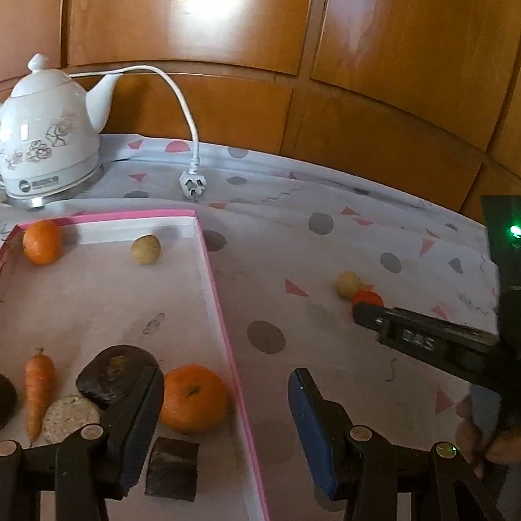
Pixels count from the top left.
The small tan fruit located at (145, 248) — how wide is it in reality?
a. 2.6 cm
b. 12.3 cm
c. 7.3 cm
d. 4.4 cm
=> a
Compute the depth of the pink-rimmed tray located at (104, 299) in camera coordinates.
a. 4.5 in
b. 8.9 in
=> b
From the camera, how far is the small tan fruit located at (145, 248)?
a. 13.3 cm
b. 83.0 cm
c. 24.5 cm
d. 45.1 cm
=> c
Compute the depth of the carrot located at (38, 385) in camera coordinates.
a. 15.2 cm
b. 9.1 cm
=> a
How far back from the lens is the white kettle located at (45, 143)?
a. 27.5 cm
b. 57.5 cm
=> a
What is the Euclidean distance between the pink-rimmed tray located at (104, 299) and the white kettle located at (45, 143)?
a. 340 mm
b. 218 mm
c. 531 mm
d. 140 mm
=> b
